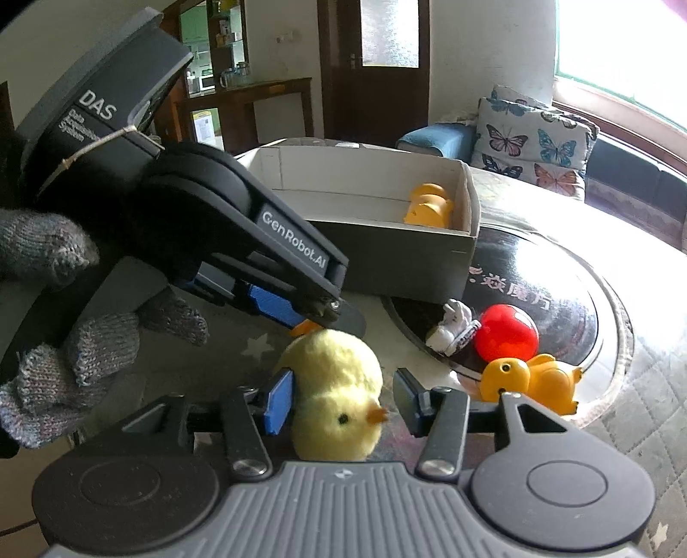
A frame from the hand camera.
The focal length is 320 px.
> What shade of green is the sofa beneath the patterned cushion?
It isn't green; it's blue.
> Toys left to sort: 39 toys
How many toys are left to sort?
There are 39 toys left to sort.
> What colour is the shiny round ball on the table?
The shiny round ball is red.
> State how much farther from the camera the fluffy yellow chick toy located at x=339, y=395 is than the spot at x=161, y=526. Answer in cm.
From the camera, the fluffy yellow chick toy located at x=339, y=395 is more distant than the spot at x=161, y=526 by 8.8 centimetres.
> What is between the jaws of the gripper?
A fluffy yellow chick toy is between the gripper's jaws.
